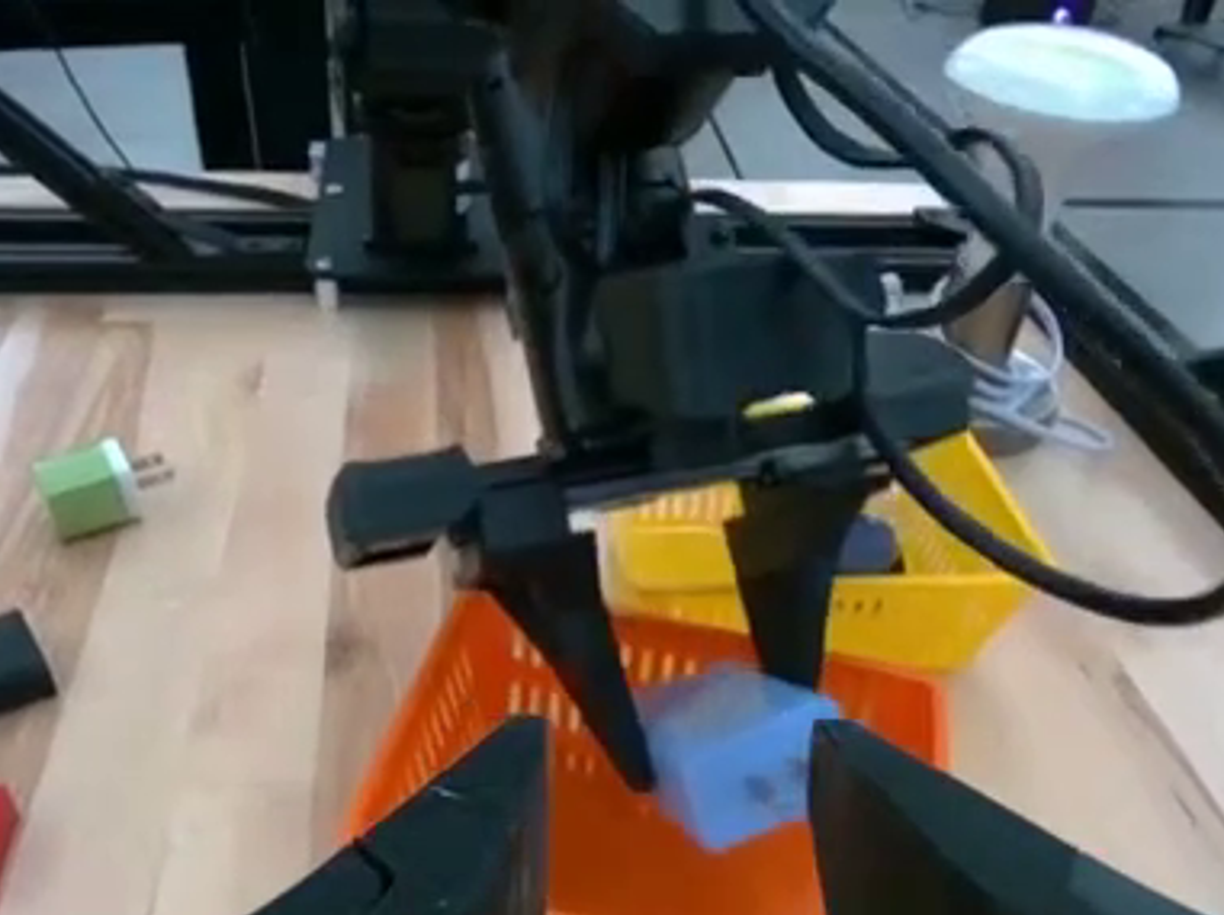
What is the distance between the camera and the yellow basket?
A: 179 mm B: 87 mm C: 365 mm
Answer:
C: 365 mm
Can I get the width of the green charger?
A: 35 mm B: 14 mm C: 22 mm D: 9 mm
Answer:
A: 35 mm
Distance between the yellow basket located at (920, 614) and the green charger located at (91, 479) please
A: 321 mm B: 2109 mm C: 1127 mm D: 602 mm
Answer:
A: 321 mm
